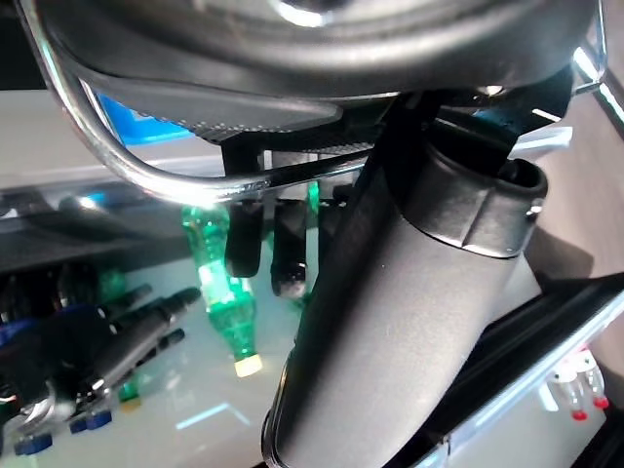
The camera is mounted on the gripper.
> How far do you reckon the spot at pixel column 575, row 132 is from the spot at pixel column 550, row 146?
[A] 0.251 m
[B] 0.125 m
A
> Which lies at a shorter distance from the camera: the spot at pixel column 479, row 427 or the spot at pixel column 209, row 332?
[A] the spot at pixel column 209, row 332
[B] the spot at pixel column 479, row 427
B
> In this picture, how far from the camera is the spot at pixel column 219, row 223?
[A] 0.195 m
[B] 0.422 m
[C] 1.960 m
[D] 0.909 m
B
